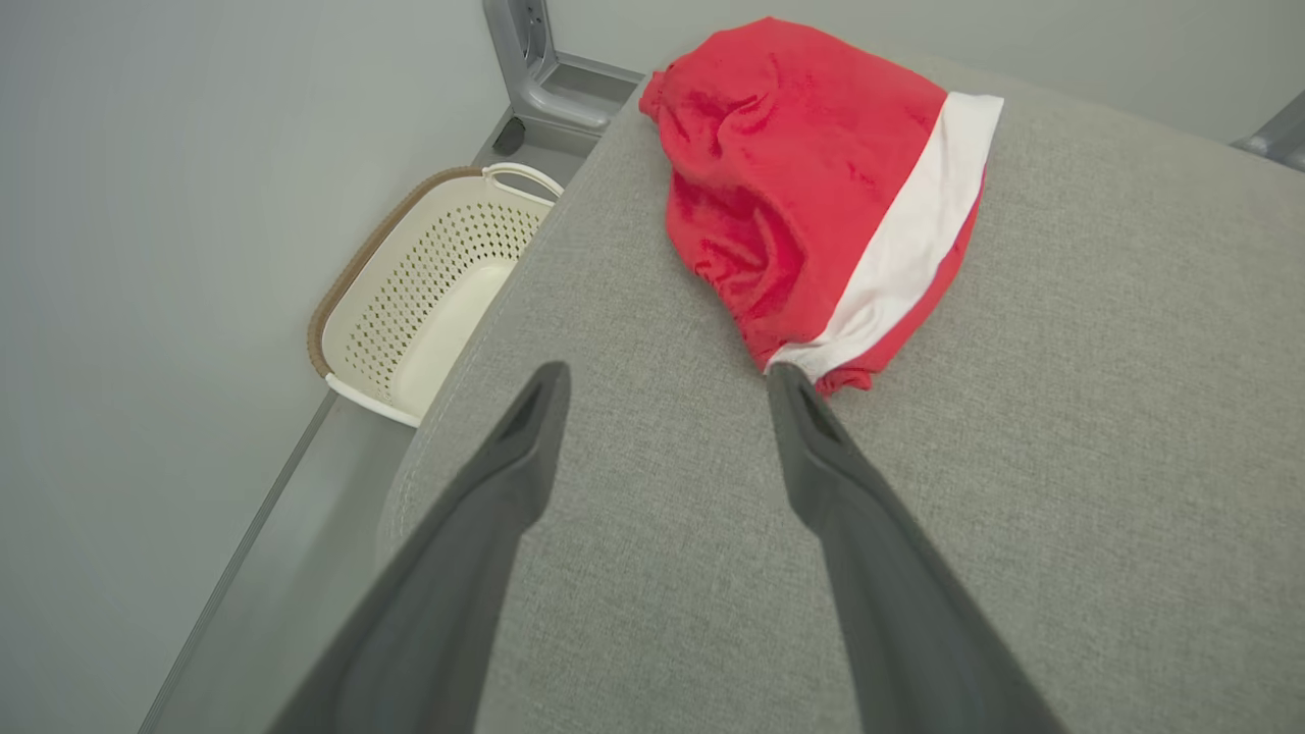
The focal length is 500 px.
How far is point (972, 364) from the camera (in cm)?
24.5
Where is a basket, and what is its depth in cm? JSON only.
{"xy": [428, 275], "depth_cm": 61.3}
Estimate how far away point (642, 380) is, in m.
0.25
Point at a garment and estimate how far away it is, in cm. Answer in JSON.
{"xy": [806, 174], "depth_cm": 26.1}
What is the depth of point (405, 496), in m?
0.25
